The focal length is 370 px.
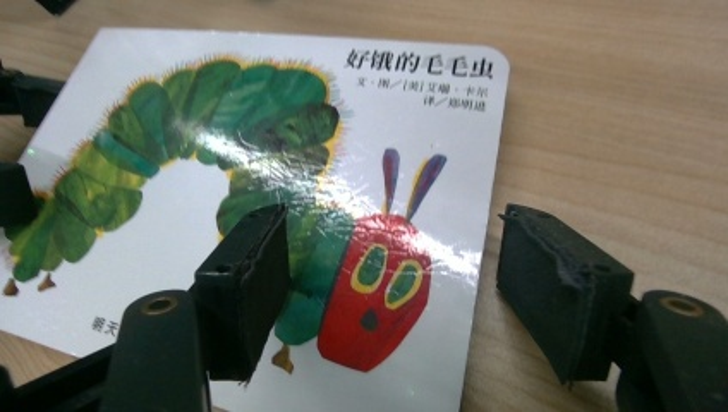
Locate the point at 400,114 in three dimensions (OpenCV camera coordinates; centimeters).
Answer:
(1.0, -2.5, 10.3)

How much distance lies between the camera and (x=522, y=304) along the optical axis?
0.080 m

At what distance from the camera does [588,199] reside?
4.38 inches

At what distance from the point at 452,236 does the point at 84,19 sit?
306 mm

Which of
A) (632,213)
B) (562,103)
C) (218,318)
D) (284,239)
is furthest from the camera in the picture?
(562,103)

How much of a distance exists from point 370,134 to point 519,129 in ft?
0.189

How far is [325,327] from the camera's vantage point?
3.39 inches

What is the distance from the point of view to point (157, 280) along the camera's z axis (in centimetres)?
10.2

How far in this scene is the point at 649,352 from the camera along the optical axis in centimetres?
5.3

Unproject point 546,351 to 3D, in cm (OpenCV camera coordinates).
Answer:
(3.6, 2.8, 7.2)

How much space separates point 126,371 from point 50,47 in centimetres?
30.6

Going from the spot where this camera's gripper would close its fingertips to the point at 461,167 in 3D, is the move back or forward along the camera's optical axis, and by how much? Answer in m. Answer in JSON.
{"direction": "back", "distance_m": 0.018}

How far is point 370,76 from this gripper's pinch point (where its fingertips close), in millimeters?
46

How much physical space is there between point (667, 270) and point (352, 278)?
8.4cm

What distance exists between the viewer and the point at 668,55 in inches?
4.84

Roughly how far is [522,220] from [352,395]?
52 millimetres

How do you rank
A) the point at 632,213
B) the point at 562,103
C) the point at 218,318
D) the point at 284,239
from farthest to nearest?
1. the point at 562,103
2. the point at 632,213
3. the point at 284,239
4. the point at 218,318

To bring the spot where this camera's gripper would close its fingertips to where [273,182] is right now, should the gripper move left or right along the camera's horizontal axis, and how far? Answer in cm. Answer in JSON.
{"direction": "left", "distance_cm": 3.4}

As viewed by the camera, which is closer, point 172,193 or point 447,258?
point 447,258

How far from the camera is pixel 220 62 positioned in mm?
138

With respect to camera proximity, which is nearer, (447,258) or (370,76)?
(447,258)

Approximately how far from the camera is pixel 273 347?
87 mm

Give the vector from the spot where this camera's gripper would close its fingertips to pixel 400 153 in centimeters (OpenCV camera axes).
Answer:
(0.1, -2.0, -1.4)

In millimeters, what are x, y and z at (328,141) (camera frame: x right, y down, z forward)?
(-10, -18, 104)

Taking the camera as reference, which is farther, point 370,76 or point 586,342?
point 370,76

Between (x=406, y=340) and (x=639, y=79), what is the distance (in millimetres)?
116

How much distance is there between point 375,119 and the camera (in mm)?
104
